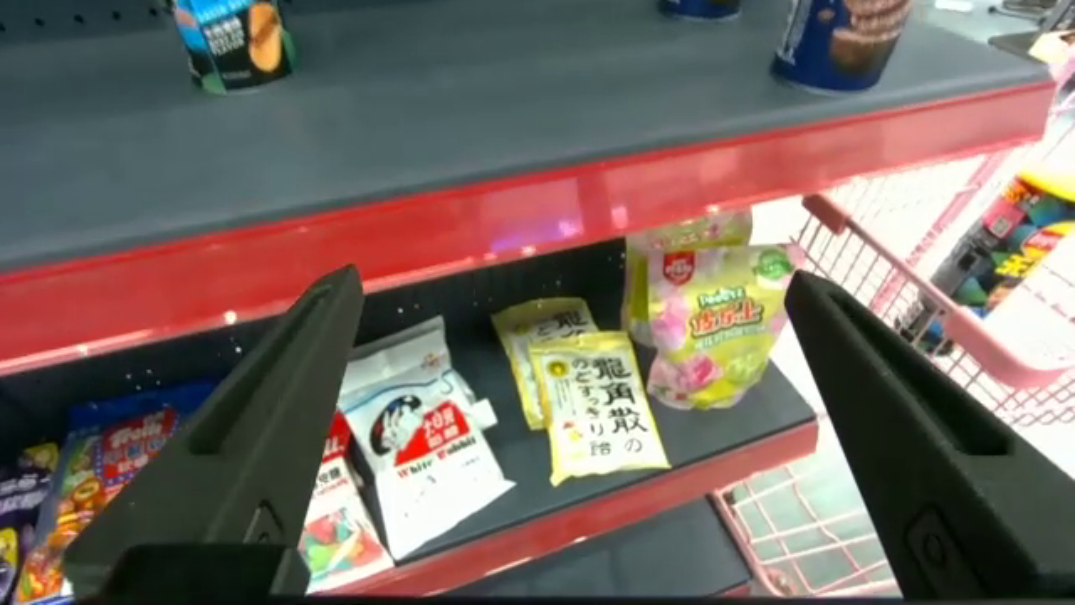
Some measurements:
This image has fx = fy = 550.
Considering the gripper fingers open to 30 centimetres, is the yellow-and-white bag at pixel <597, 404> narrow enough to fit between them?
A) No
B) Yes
B)
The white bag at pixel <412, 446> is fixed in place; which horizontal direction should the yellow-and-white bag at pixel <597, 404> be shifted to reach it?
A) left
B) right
A)
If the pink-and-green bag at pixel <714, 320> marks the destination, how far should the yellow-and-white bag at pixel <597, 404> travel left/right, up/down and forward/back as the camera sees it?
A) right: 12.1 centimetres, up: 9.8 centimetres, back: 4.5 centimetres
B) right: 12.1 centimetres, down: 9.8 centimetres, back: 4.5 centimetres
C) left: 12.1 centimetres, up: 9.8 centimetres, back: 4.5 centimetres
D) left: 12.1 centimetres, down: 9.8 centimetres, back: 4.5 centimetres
A)
